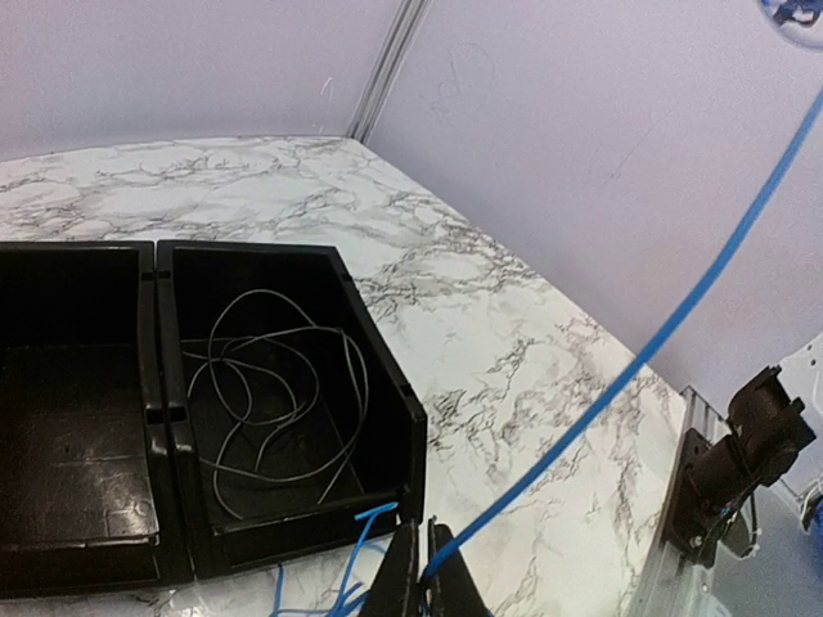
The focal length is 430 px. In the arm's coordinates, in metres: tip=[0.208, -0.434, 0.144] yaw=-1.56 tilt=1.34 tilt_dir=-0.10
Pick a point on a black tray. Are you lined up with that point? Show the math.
Black tray: pixel (201, 275)
Going straight down, the gripper lands: below the picture
Offset right in the picture ≈ -0.109 m
Offset up in the picture ≈ 0.165 m
Picture right, in the arm's axes = (cos(yaw), sin(yaw)) = (cos(-1.56), sin(-1.56)) = (0.011, -1.000)
Picture up, in the arm's axes = (-sin(yaw), cos(yaw)) = (1.000, 0.011)
Move = offset right * picture right + offset up * picture up = -0.109 * (0.011, -1.000) + 0.165 * (1.000, 0.011) = (0.164, 0.111) m
Goal = tip + move = (0.208, -0.434) + (0.164, 0.111) = (0.372, -0.323) m
Length of the move = sqrt(0.164^2 + 0.111^2) = 0.198 m
Lined up (within 0.02 m)? 0.198 >= 0.02, so no
